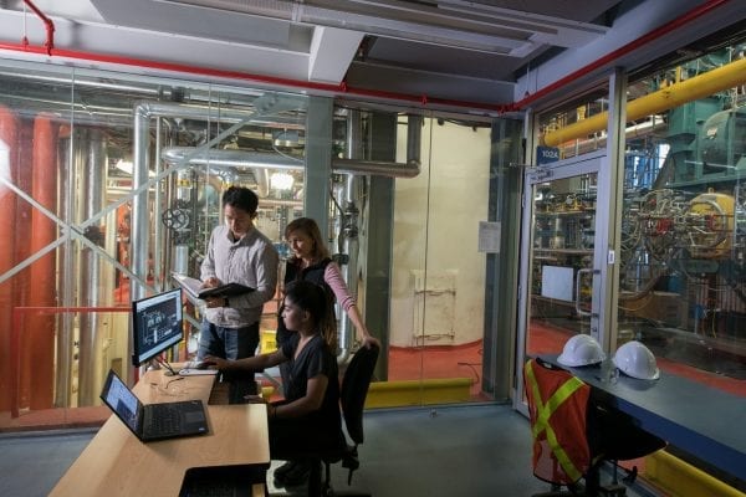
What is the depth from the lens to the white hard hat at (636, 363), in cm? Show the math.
Edge pixels: (612, 360), (656, 360)
Actual size across the view ≈ 20.5 cm
Apparent size = 656 - 612 = 44 px
Focal length ≈ 440 px
Distance = focal length × actual size / apparent size = 440 × 20.5 / 44 = 205.0 cm
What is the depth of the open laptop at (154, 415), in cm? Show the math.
Edge pixels: (99, 396), (208, 433)
Actual size across the view ≈ 36.9 cm
Apparent size = √((208 - 99)² + (433 - 396)²) = 115 px
Distance = focal length × actual size / apparent size = 440 × 36.9 / 115 = 141.2 cm
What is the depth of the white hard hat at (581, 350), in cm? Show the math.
Edge pixels: (557, 357), (605, 357)
Actual size across the view ≈ 24.3 cm
Apparent size = 605 - 557 = 48 px
Distance = focal length × actual size / apparent size = 440 × 24.3 / 48 = 222.8 cm
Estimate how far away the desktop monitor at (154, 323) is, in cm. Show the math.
Edge pixels: (179, 288), (135, 366)
Actual size across the view ≈ 37.0 cm
Apparent size = √((179 - 135)² + (366 - 288)²) = 90 px
Distance = focal length × actual size / apparent size = 440 × 37.0 / 90 = 180.9 cm
